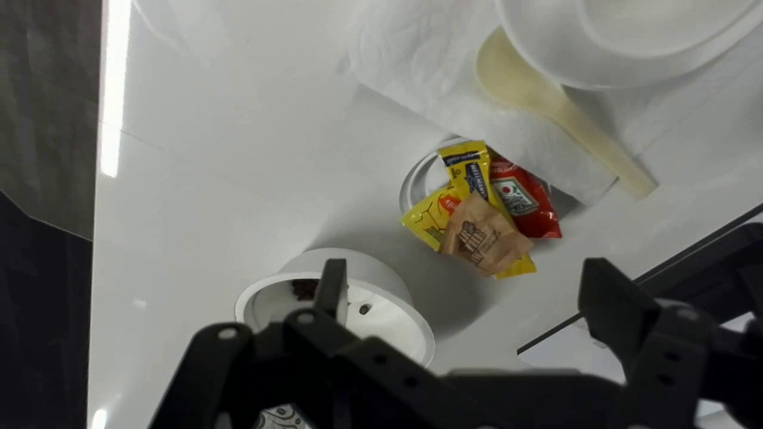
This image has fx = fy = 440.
Operator: Jaw opening for the red condiment packet at [517, 188] (inches)? No need to be exact. Number only.
Robot: 1
Operator: ok so the red condiment packet at [517, 188] and the small white plate at [549, 37], which one is further away from the camera in this shot
Robot: red condiment packet
Operator: the brown packet at [480, 237], width
Report lengths in inches. No need to be exact. Number only.
Robot: 2
Operator: Okay, the white bowl at [393, 322] versus the brown packet at [480, 237]: which one's closer to the camera?
Robot: brown packet
